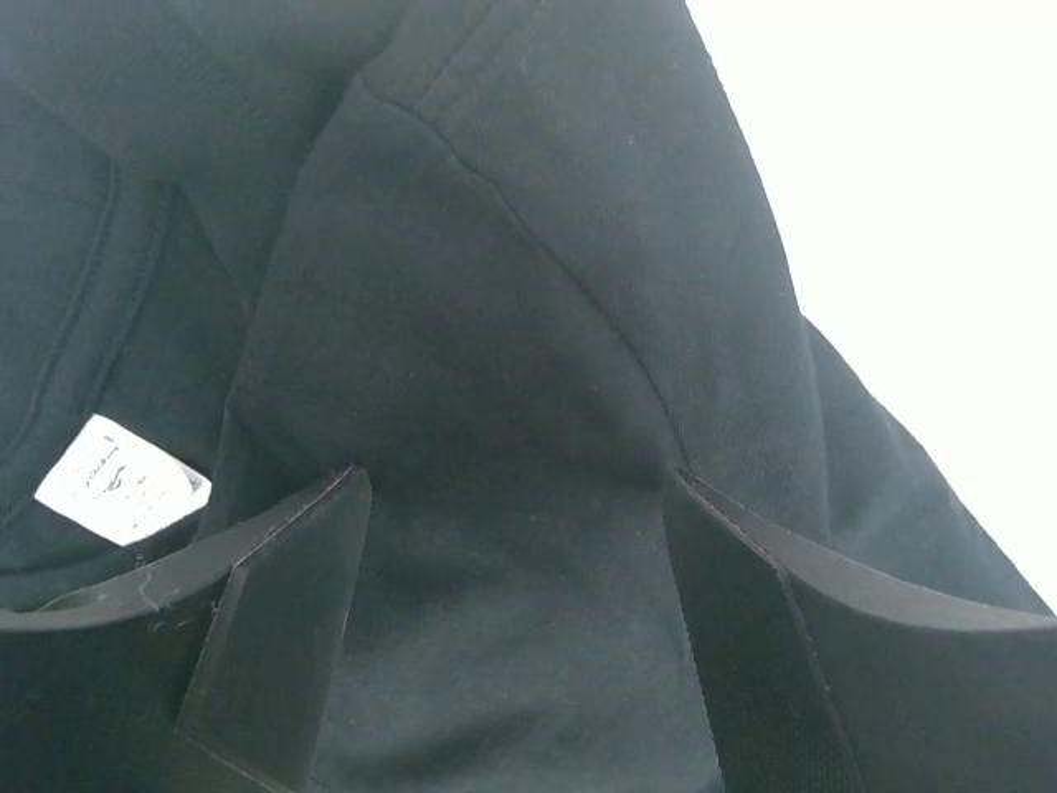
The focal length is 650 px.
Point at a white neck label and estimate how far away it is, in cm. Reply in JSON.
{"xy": [116, 483], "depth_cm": 14.0}
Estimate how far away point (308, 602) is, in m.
0.110
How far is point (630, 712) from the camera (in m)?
0.171
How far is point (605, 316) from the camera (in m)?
0.131
